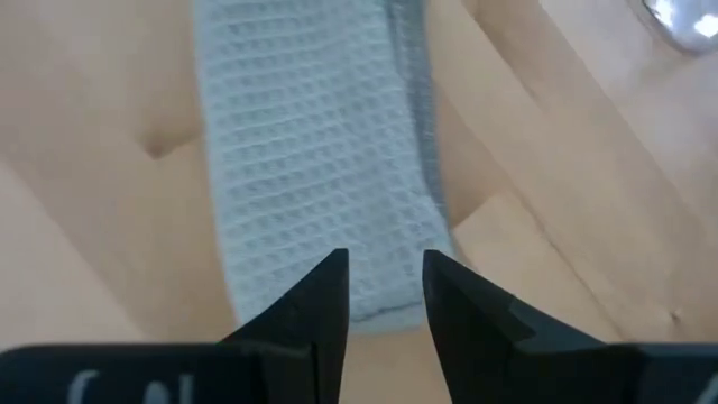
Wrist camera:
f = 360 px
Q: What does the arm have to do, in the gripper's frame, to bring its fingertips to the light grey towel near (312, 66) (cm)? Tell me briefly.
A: 3.3cm left, 5.5cm up and 8.5cm forward, relative to the hand.
